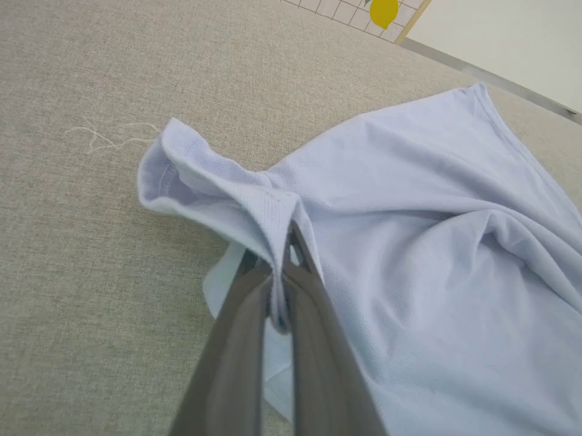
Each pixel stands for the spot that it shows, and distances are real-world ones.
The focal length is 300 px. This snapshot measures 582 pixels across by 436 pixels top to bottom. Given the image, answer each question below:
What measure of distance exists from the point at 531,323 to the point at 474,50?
119.7 centimetres

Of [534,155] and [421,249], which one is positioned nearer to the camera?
[421,249]

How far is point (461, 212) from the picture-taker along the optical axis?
0.716 ft

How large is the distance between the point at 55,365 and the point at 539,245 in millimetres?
304

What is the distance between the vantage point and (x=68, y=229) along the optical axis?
0.472 ft

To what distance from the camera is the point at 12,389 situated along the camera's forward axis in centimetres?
11.5

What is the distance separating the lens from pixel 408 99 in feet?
0.996

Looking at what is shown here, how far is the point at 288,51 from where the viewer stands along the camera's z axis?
26.9cm

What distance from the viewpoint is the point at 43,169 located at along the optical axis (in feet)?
0.485

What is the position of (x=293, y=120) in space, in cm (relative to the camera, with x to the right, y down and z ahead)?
(0.2, -7.8, 23.1)

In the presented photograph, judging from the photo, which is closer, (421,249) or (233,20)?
(421,249)

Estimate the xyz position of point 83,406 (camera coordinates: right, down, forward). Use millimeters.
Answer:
(-93, 85, 124)

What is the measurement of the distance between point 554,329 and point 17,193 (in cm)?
34.6

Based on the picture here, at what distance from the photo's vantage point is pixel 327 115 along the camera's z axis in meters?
0.248

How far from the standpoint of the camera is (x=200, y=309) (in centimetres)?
15.6

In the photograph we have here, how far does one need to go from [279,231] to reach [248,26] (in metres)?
0.258

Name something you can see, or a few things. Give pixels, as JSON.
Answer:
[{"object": "sleeve cloth", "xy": [220, 194]}, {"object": "loose white thread", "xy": [97, 138]}]

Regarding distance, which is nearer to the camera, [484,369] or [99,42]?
[484,369]
